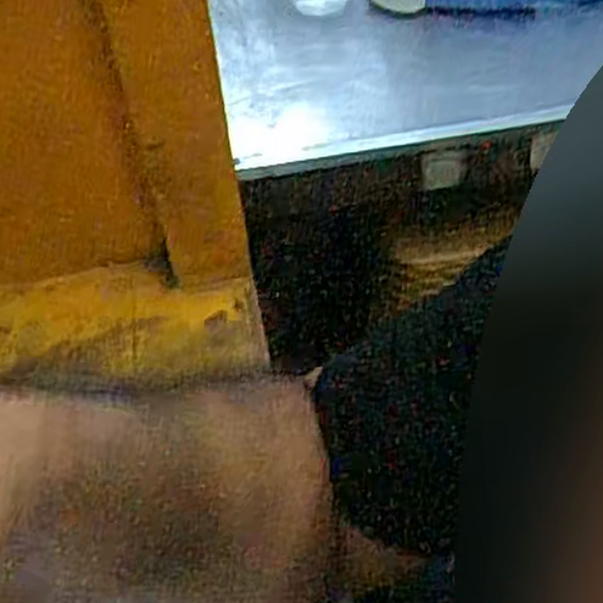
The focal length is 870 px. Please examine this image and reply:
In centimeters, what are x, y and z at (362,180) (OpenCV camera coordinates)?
(5.0, -9.9, 71.7)

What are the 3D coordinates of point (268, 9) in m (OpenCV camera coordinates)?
(-0.030, -0.269, 0.805)

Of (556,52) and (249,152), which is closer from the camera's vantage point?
(249,152)

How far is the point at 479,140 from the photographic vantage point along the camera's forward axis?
0.716 meters

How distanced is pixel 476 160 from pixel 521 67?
95 mm

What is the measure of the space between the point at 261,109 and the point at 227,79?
0.063 m

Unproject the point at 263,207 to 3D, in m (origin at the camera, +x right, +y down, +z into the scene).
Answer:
(-0.031, -0.078, 0.723)

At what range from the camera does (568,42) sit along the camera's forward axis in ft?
2.550

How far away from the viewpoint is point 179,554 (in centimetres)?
36.6

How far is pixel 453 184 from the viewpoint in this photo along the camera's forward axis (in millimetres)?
751

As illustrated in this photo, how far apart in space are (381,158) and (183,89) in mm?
183

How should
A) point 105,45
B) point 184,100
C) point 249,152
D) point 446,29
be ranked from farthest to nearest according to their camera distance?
point 446,29, point 249,152, point 184,100, point 105,45

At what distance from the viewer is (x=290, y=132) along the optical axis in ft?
2.310

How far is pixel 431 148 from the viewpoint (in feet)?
2.308

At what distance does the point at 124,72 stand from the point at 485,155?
0.325m

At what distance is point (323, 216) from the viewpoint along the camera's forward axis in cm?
74.3

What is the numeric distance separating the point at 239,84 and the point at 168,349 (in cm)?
29.5

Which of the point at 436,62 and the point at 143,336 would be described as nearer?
the point at 143,336

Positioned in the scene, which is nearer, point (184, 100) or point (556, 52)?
point (184, 100)

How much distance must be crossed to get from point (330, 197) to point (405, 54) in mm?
145

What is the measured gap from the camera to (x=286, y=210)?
0.727m

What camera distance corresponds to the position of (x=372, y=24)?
789mm

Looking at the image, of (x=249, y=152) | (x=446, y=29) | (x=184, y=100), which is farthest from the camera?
(x=446, y=29)
